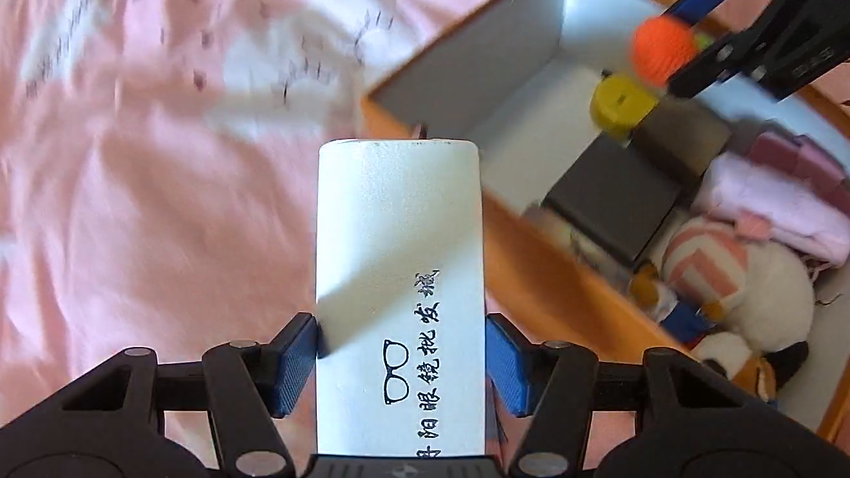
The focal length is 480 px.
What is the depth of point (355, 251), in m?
0.135
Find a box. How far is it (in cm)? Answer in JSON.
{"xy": [563, 256], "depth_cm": 18.2}
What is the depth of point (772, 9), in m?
0.150
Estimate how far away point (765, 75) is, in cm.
15.6
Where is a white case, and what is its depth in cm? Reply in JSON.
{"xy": [399, 295], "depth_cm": 13.3}
